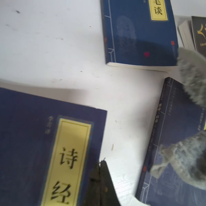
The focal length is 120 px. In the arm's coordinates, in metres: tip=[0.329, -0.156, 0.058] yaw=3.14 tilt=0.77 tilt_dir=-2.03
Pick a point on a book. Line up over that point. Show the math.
Book: pixel (6, 142)
Going straight down, the gripper lands at: (91, 160)
Offset right in the image ≈ -0.074 m
Offset up in the image ≈ 0.018 m
Image right, in the arm's axes = (cos(yaw), sin(yaw)) = (cos(3.14), sin(3.14)) = (-1.000, 0.002)
Image up, in the arm's axes = (-sin(yaw), cos(yaw)) = (-0.002, -1.000)
Move = offset right × image right + offset up × image up = -0.074 × (-1.000, 0.002) + 0.018 × (-0.002, -1.000) = (0.074, -0.018) m
Target = tip + move = (0.329, -0.156) + (0.074, -0.018) = (0.403, -0.174) m
Distance to move = √(0.074² + (-0.018)²) = 0.076 m
Lined up before the move (within 0.02 m)? 0.076 ≥ 0.02, so no
